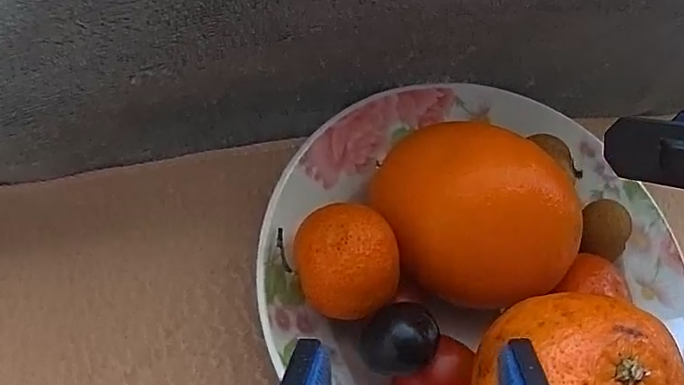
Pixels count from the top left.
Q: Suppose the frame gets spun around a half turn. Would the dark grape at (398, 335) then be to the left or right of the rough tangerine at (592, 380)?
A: right
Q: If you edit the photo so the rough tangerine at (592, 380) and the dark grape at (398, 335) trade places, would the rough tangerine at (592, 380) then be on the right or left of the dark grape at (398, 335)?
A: left
